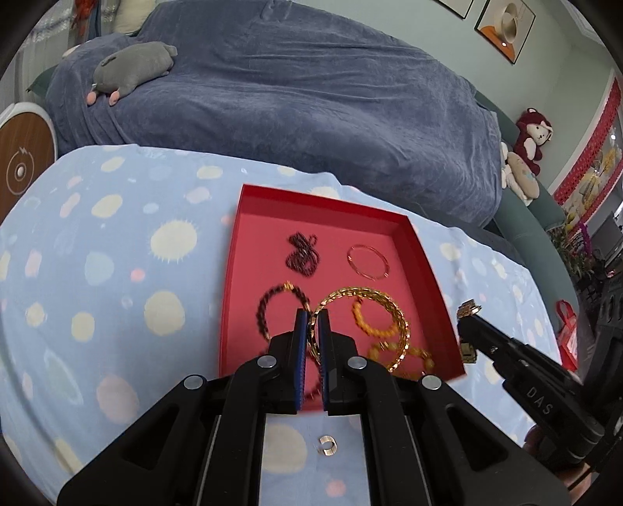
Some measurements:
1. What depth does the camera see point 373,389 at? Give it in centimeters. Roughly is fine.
approximately 6 cm
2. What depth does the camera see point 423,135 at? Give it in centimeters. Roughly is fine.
approximately 98 cm
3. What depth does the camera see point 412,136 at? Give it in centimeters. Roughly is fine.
approximately 95 cm
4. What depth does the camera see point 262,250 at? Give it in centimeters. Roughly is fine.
approximately 28 cm
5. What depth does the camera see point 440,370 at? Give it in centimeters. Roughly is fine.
approximately 23 cm
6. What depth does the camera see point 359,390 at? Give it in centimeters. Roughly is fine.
approximately 7 cm
